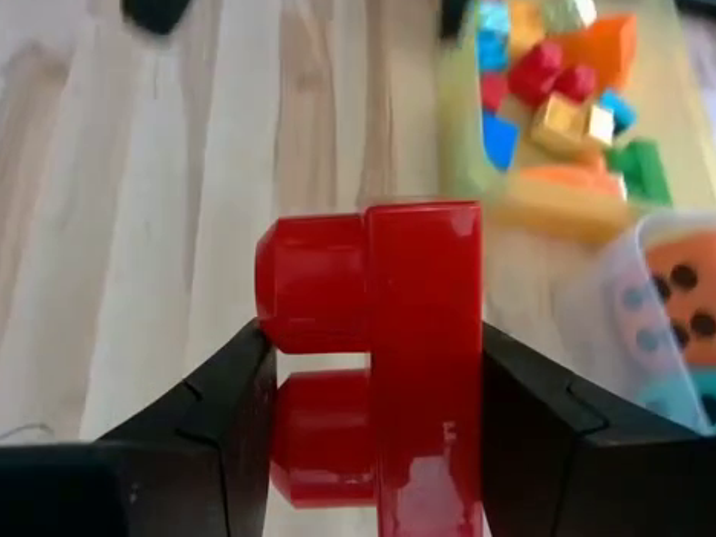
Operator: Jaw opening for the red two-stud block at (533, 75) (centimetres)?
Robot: 3.1cm
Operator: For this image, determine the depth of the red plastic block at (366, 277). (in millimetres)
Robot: 83mm
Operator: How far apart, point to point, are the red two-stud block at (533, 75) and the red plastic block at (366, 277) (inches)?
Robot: 14.6in
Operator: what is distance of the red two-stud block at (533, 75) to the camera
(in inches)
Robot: 15.2in
